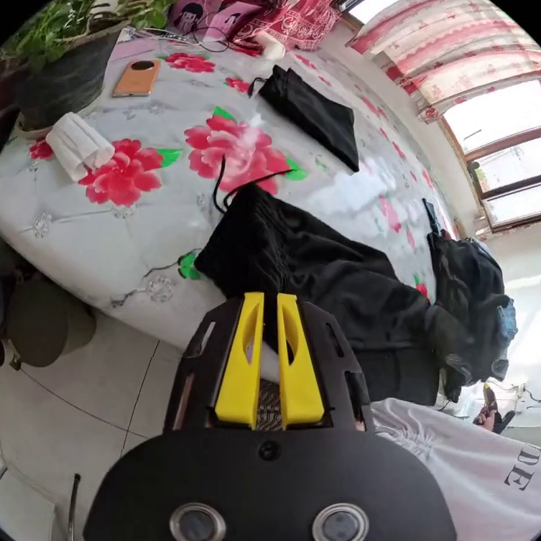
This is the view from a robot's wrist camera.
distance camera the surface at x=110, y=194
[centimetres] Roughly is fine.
24 centimetres
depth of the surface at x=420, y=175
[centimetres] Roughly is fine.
129 centimetres
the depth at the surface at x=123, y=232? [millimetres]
238 millimetres
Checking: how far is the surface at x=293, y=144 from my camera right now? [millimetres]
480 millimetres
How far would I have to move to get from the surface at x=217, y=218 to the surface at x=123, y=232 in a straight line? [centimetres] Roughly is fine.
15 centimetres
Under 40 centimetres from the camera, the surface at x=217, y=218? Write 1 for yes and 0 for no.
1
